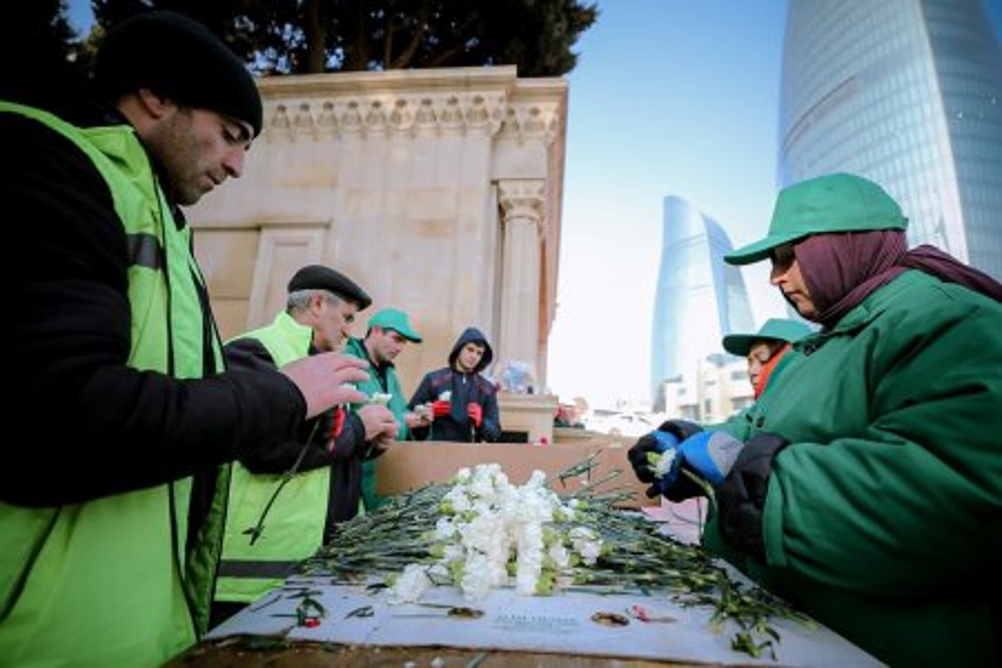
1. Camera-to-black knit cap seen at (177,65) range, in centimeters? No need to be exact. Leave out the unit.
77
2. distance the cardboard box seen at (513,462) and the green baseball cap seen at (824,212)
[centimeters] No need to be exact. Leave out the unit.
97
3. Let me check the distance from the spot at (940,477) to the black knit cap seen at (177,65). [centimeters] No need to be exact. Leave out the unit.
107
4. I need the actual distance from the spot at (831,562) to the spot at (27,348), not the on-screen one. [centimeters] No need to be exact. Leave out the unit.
90
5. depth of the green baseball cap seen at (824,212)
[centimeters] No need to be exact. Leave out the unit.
98
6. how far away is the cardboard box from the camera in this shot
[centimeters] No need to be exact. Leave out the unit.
158
